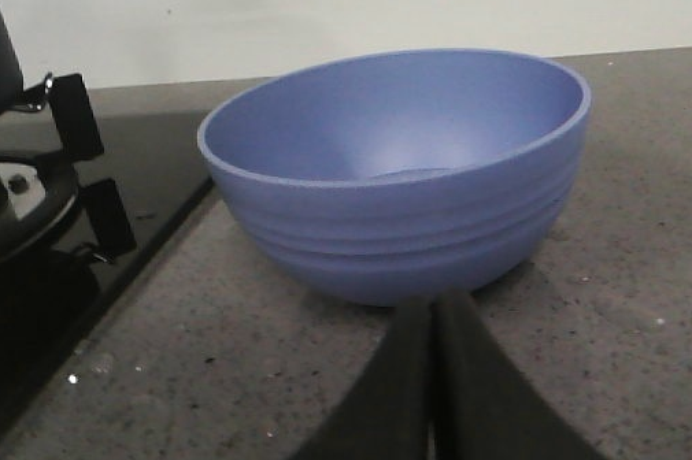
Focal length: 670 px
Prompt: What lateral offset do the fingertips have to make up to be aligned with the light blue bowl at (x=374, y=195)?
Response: Left by 1.8 centimetres

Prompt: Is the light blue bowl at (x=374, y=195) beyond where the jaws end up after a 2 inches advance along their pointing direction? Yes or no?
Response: Yes

